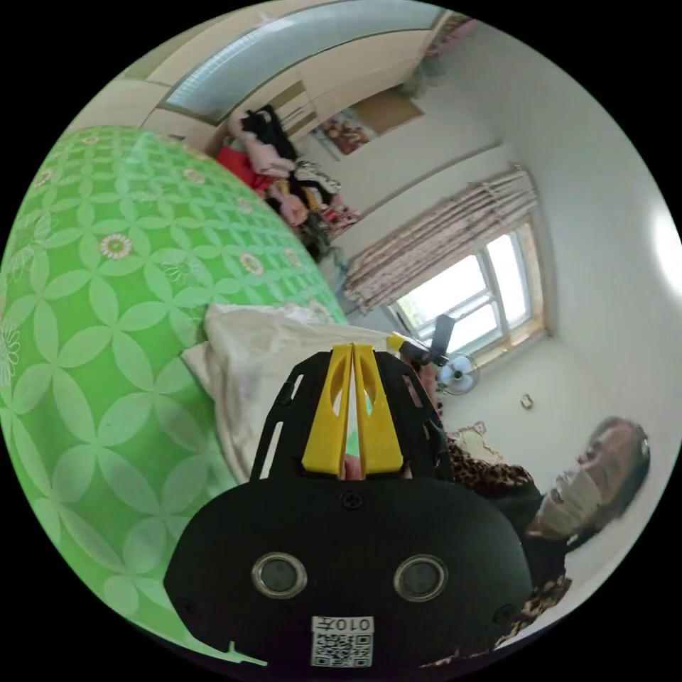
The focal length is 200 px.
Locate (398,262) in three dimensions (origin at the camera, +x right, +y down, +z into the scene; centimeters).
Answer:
(53.4, -81.6, 177.1)

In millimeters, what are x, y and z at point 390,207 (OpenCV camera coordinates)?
(472, -1377, 1650)

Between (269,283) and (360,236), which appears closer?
(269,283)

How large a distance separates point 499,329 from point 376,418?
3.663m

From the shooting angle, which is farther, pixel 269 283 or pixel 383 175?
pixel 383 175

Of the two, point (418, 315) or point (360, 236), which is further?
point (418, 315)

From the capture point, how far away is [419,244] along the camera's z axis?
1.653m

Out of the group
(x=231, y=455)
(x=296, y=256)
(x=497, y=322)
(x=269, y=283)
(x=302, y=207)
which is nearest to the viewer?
(x=231, y=455)

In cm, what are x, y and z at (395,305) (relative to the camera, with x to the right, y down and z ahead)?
(65.5, -51.8, 239.1)

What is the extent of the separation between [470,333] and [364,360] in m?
3.412

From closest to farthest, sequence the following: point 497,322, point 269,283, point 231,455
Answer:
point 231,455 → point 269,283 → point 497,322

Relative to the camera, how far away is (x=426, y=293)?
2.450 meters

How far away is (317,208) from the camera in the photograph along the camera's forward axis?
144.0 cm

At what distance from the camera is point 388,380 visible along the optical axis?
0.310ft

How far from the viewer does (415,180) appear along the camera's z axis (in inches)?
58.81

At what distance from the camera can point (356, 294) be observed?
198.7 cm

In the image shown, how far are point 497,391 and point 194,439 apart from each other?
11.848ft

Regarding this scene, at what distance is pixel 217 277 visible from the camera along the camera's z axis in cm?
28.4

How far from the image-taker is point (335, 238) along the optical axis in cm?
187.3

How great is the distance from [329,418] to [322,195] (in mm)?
1859

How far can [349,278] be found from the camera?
76.17 inches

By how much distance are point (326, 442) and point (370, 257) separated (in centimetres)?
199.5

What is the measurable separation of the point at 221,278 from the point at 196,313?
0.323 feet
